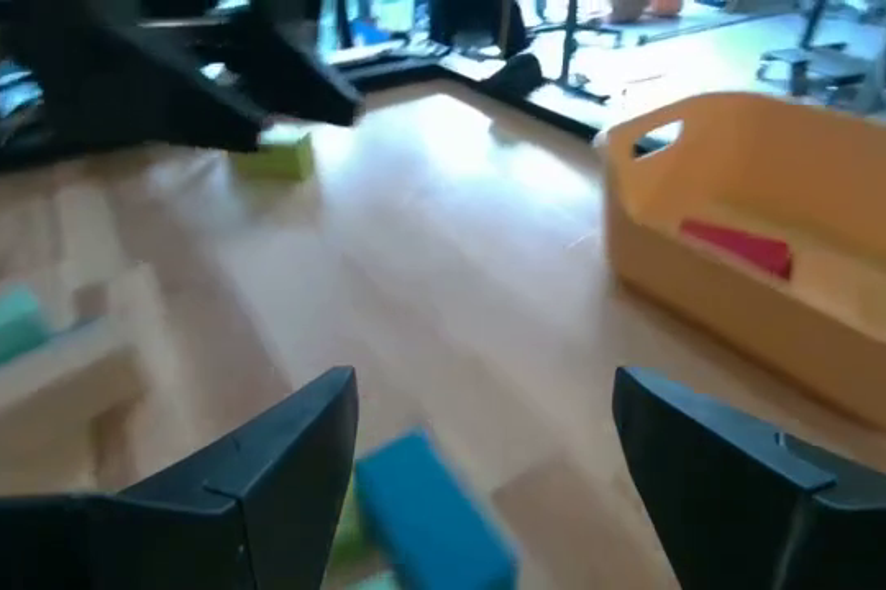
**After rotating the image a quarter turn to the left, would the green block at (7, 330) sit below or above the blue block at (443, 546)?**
Below.

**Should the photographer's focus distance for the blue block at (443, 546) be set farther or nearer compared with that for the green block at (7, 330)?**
Nearer.

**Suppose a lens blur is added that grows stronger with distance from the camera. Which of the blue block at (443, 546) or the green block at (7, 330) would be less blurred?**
The blue block.

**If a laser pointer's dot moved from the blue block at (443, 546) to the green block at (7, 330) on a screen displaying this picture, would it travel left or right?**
Left.

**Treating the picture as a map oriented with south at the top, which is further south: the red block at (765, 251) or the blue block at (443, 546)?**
The red block.

